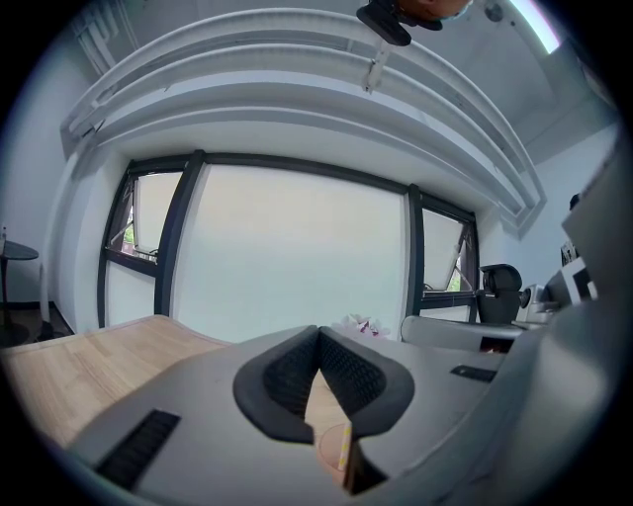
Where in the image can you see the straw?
(343, 448)

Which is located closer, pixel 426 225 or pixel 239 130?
pixel 239 130

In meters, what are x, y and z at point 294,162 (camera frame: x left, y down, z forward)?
(0.143, -0.598, 0.919)

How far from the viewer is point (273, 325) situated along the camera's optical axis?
2.653ft

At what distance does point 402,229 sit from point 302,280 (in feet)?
2.665

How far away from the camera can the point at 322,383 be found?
1.024 feet

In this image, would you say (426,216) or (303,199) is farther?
(426,216)

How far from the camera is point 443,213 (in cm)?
110.9

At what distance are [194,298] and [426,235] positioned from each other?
1820mm

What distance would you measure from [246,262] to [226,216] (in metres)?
0.328

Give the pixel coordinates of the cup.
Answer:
(324, 454)

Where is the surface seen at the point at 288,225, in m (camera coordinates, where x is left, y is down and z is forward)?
(0.168, -0.154, 0.905)

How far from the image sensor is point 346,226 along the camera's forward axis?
0.957 meters

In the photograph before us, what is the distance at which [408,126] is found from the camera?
703 mm

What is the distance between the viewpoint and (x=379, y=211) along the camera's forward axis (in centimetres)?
101.0

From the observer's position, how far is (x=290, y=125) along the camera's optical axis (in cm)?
64.6

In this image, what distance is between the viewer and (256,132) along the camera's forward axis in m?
0.701

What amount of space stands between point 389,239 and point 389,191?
391 millimetres

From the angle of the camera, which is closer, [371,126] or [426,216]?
[371,126]
